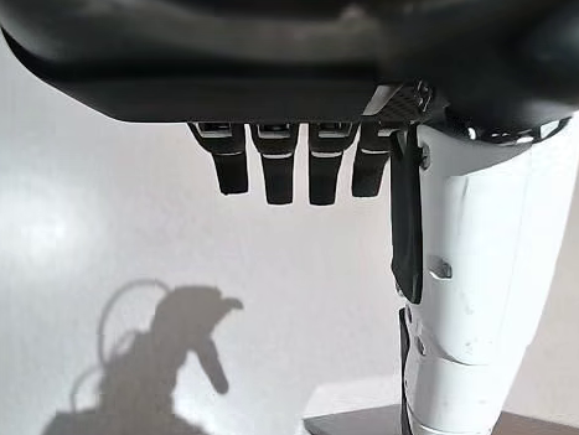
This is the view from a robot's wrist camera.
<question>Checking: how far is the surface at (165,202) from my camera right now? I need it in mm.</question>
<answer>Around 651 millimeters.</answer>
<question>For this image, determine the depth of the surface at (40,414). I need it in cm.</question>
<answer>Estimated at 52.3 centimeters.</answer>
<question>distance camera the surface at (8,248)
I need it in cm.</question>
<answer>Roughly 57.5 centimeters.</answer>
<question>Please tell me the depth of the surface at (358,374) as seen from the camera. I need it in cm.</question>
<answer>Looks like 65.0 centimeters.</answer>
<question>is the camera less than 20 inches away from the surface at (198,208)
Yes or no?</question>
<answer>no</answer>
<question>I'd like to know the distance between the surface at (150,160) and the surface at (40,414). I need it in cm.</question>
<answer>Around 38.7 centimeters, point to point.</answer>
